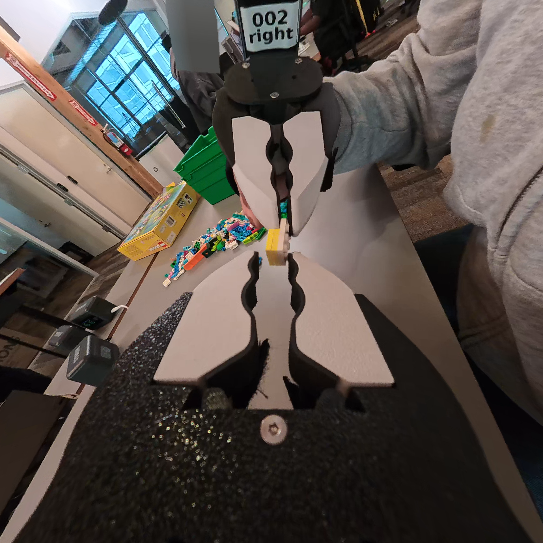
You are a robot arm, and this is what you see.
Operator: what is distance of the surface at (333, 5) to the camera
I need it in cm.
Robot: 211.3
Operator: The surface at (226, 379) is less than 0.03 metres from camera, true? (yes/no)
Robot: no
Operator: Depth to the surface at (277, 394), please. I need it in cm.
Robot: 22.1
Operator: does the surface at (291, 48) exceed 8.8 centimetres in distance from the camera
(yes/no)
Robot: yes
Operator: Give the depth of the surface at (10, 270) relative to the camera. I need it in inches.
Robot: 121.8
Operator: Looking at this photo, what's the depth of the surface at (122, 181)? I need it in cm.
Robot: 463.6
